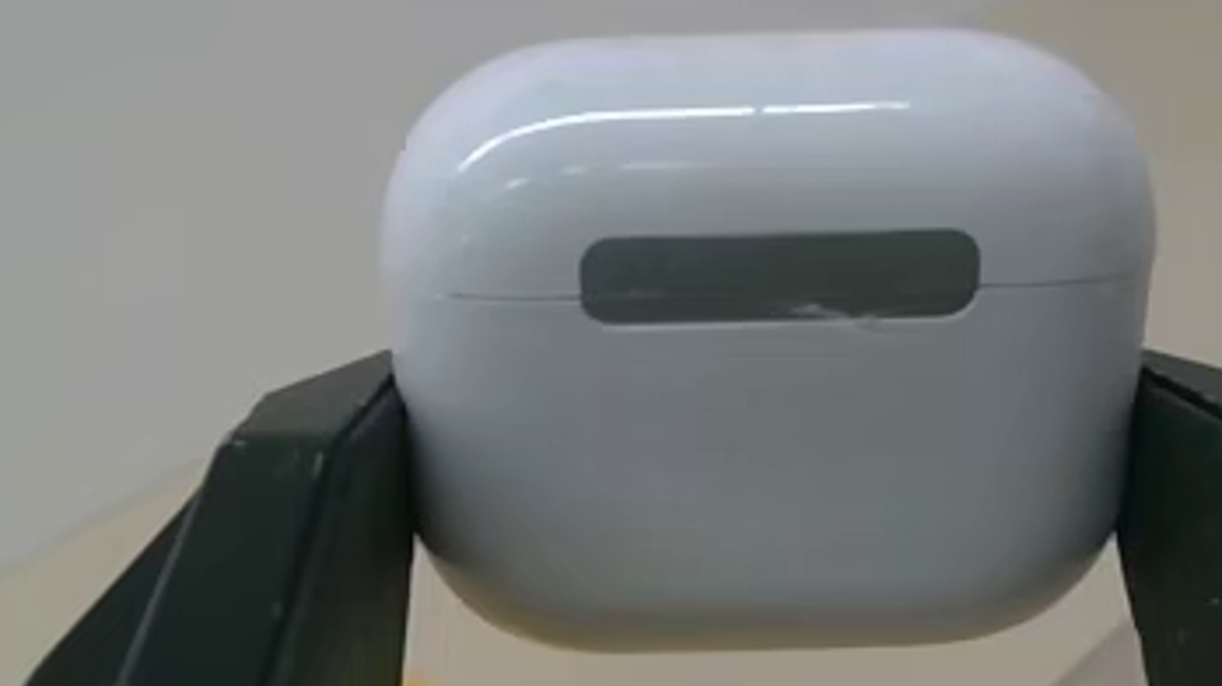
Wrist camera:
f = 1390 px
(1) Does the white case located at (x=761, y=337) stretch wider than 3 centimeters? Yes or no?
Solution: Yes
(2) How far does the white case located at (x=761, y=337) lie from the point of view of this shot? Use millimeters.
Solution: Close to 85 millimeters.
